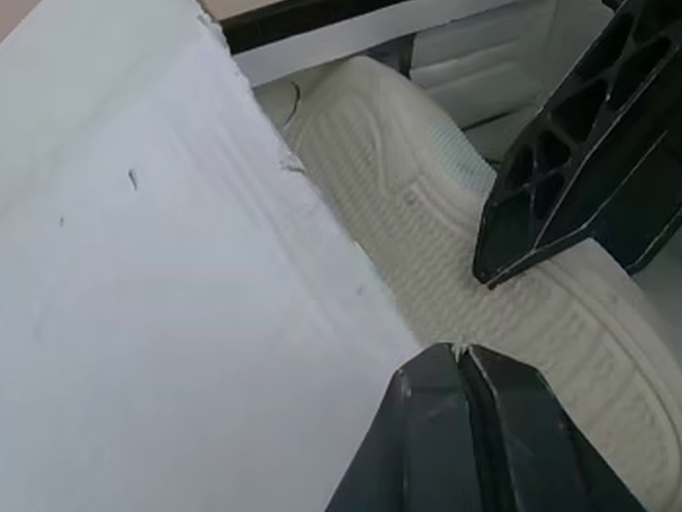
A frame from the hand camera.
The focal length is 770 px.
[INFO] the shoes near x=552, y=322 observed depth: 150 millimetres.
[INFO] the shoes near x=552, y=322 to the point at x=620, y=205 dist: 27 millimetres.
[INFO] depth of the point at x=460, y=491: 64 millimetres.
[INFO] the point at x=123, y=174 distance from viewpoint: 160 millimetres.
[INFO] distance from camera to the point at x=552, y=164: 154 millimetres.
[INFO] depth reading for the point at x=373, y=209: 184 millimetres.
